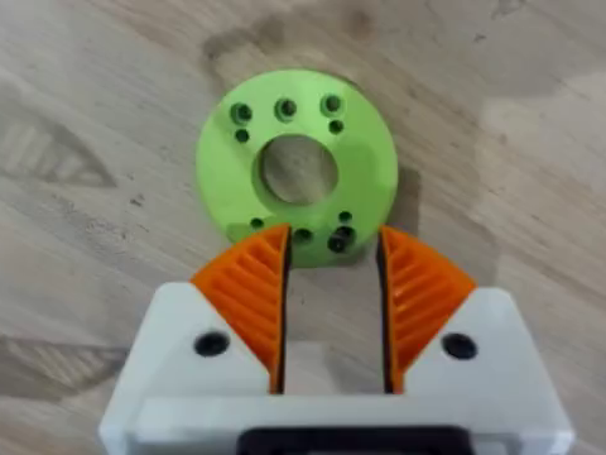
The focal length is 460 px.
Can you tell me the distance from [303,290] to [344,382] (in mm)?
59

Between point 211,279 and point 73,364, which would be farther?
point 73,364

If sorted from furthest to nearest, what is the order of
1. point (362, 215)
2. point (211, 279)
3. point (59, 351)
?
1. point (59, 351)
2. point (362, 215)
3. point (211, 279)

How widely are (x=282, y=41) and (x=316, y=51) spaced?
0.048 feet

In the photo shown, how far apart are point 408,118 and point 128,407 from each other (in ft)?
0.483

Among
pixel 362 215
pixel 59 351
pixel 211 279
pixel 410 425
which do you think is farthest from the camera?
pixel 59 351

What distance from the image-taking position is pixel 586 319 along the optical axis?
213mm

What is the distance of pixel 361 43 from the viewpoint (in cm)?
18.5

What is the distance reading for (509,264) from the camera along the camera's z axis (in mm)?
208

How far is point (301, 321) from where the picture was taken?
232 mm

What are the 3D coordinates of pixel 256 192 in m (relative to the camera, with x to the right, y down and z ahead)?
(-0.020, -0.015, 0.206)

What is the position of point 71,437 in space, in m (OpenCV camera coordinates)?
(-0.131, 0.119, 0.268)

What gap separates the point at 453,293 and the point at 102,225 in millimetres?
162

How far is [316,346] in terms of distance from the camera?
236 mm

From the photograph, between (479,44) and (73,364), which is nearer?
(479,44)

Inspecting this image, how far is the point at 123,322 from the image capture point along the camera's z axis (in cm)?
23.9

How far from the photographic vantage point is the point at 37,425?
26.8cm

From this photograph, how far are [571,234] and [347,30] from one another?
132mm

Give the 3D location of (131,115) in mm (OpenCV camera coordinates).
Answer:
(-75, -49, 205)

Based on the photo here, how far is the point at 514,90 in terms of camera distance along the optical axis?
0.606ft

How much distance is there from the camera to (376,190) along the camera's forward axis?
0.654ft

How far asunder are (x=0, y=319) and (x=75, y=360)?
4.3 cm

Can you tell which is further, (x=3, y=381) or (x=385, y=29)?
(x=3, y=381)
